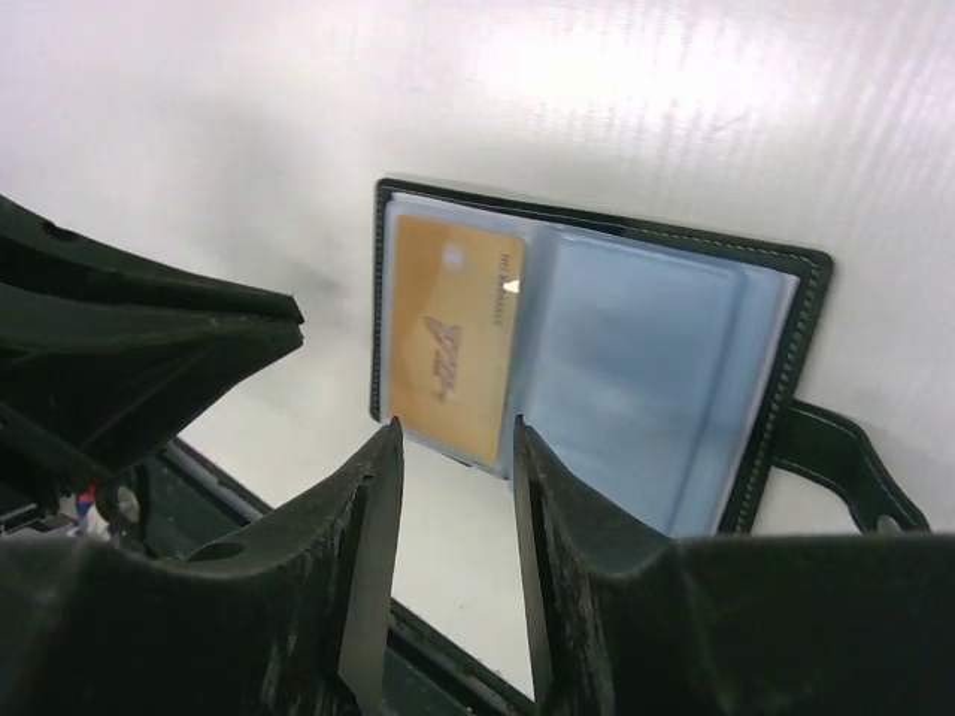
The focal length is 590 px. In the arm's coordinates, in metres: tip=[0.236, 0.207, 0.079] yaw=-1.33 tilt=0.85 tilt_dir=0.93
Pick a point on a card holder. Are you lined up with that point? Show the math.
Card holder: pixel (645, 342)
Where the gripper would land if it went straight down: (559, 387)
Gap right in the image ≈ 0.028 m
Gap up in the image ≈ 0.018 m
Image right, in the arm's axes = (cos(yaw), sin(yaw)) = (cos(-1.33), sin(-1.33)) = (0.238, -0.971)
Image up, in the arm's axes = (-sin(yaw), cos(yaw)) = (0.971, 0.238)
Move = gap right × image right + gap up × image up = 0.028 × (0.238, -0.971) + 0.018 × (0.971, 0.238) = (0.024, -0.023) m
Target = tip + move = (0.236, 0.207) + (0.024, -0.023) = (0.260, 0.184) m
Distance to move = √(0.024² + (-0.023)²) = 0.033 m
Lined up (within 0.02 m)? 0.033 ≥ 0.02, so no
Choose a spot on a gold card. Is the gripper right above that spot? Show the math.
Gold card: pixel (455, 272)
Where the gripper would land if it went straight down: (559, 387)
Gap right in the image ≈ -0.042 m
Gap up in the image ≈ 0.035 m
Image right, in the arm's axes = (cos(yaw), sin(yaw)) = (cos(-1.33), sin(-1.33)) = (0.238, -0.971)
Image up, in the arm's axes = (-sin(yaw), cos(yaw)) = (0.971, 0.238)
Move = gap right × image right + gap up × image up = -0.042 × (0.238, -0.971) + 0.035 × (0.971, 0.238) = (0.024, 0.049) m
Target = tip + move = (0.236, 0.207) + (0.024, 0.049) = (0.260, 0.256) m
Distance to move = √(0.024² + 0.049²) = 0.055 m
Lined up (within 0.02 m)? 0.055 ≥ 0.02, so no
